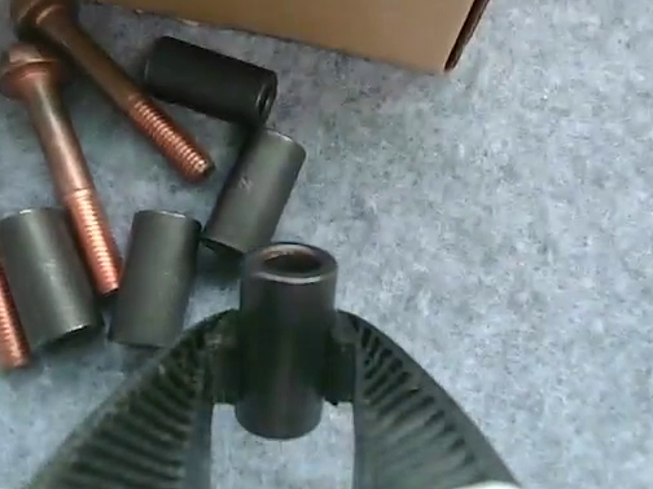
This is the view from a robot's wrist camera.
Q: What's the depth of the spot at column 406, row 481 in this frame in centimeters?
A: 8.2 cm
Q: What is the depth value of the spot at column 625, row 137 in centimeters?
A: 17.8 cm
Q: Guess how far the spot at column 229, row 74 is from the lens. Report lengths in centimeters.
A: 16.3 cm
Q: How much distance separates the camera from the spot at column 91, row 217 in centimeters?
A: 15.7 cm
Q: Would you say the spot at column 220, row 390 sits under 20 cm away from the camera?
A: yep
Q: Seen from the camera, which is farther off, the spot at column 452, row 181 or the spot at column 17, row 300?
A: the spot at column 452, row 181
Q: I need the actual distance from the spot at column 220, row 390 to the spot at column 91, row 217, not the on-screen one. Report lengths in centimeters.
A: 7.0 cm
